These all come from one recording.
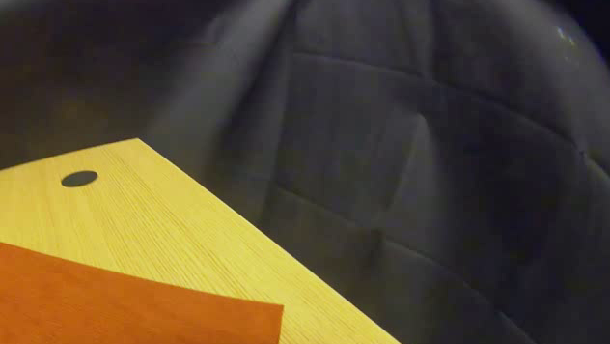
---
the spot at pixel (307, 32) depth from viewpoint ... 63.1 cm.
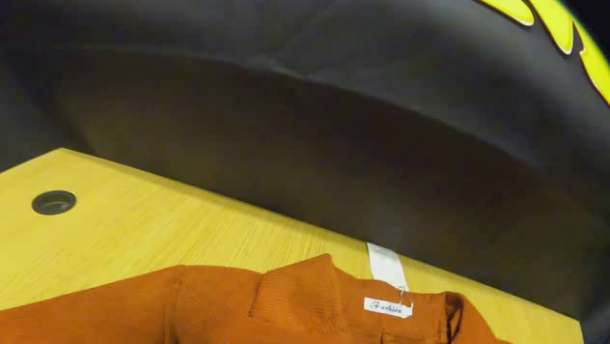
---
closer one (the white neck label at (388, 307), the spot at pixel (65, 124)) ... The white neck label at (388, 307).
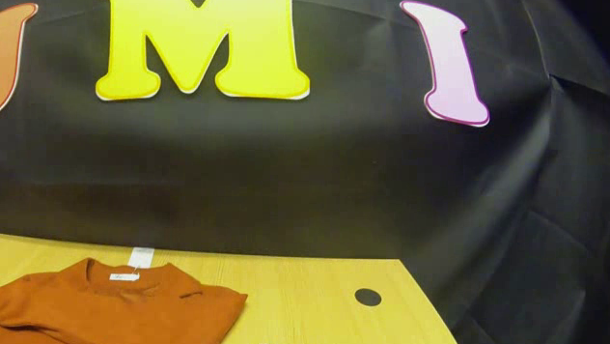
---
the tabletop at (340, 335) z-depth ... 43.4 cm.
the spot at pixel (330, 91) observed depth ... 52.1 cm.
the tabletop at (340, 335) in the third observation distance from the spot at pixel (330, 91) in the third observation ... 44.7 cm.
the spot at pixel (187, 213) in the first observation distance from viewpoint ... 29.4 cm.
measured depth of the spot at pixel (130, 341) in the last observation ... 30.3 cm.
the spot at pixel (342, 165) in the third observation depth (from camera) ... 57.0 cm.
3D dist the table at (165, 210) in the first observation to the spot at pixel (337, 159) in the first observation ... 42.5 cm.
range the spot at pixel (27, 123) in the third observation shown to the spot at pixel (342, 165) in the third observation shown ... 60.3 cm.
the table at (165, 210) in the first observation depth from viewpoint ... 29.6 cm.
